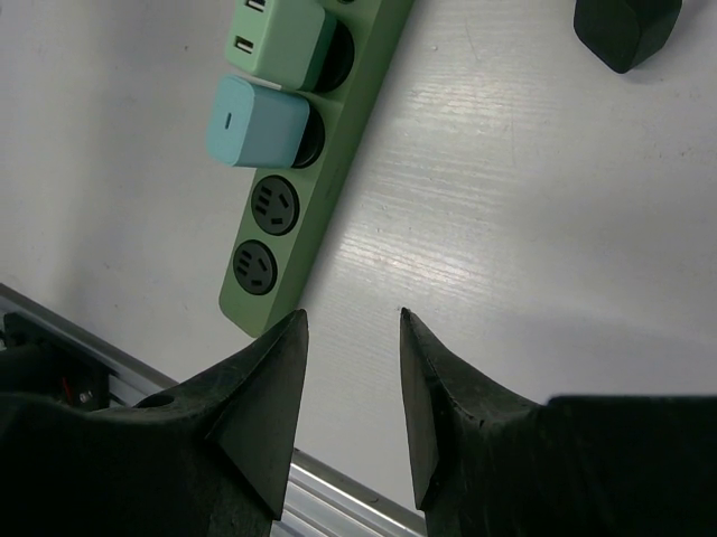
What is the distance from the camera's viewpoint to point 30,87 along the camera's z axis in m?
0.435

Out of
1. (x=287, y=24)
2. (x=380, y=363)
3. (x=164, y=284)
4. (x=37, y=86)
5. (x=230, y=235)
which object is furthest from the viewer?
(x=37, y=86)

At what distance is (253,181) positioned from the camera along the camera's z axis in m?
0.273

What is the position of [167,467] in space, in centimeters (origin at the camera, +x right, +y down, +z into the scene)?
(-2.4, 2.4, 5.3)

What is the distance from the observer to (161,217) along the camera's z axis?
0.369 m

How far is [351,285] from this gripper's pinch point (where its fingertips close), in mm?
136

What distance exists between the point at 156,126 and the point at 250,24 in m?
0.196

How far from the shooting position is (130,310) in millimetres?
417

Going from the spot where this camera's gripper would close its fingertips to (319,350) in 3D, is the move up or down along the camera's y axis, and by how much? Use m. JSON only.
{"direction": "down", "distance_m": 0.041}

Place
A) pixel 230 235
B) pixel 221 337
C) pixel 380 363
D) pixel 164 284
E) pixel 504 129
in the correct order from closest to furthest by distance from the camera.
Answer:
1. pixel 504 129
2. pixel 380 363
3. pixel 230 235
4. pixel 221 337
5. pixel 164 284

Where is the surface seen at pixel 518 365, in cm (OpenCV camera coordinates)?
(8.2, 5.4, 24.0)

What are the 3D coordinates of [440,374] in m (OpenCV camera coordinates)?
(0.015, 0.022, 0.090)

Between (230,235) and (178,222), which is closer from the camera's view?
(230,235)

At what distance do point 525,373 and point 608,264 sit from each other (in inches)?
2.84

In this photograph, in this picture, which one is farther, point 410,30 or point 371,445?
point 371,445

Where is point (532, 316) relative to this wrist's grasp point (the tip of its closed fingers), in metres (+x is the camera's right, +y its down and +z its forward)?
(0.092, 0.008, 0.082)

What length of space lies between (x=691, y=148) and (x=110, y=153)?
42.3cm

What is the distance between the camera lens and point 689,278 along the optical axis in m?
0.194

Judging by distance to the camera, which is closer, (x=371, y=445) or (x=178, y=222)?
(x=371, y=445)

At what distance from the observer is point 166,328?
39.4cm

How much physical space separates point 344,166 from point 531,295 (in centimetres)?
12.9

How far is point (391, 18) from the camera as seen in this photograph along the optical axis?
0.228 meters

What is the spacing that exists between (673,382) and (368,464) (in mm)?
195

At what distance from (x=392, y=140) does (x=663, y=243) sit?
146 millimetres

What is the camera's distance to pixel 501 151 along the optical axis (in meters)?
0.225

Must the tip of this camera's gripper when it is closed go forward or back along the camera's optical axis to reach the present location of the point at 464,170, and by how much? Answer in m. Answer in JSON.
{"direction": "forward", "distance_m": 0.087}

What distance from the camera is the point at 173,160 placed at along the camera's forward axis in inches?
13.75
